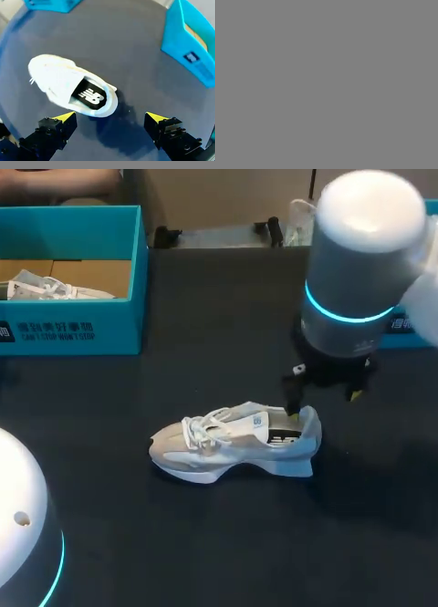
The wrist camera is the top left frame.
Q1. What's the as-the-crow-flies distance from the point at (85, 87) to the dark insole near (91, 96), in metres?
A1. Around 0.030 m.

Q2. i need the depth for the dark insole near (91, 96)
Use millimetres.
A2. Around 232 mm.

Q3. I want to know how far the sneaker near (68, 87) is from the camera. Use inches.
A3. Around 6.8 in.

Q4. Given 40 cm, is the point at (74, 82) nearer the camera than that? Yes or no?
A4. Yes.

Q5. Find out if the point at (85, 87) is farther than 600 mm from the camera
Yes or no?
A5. No.

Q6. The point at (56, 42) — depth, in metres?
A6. Around 0.289 m.

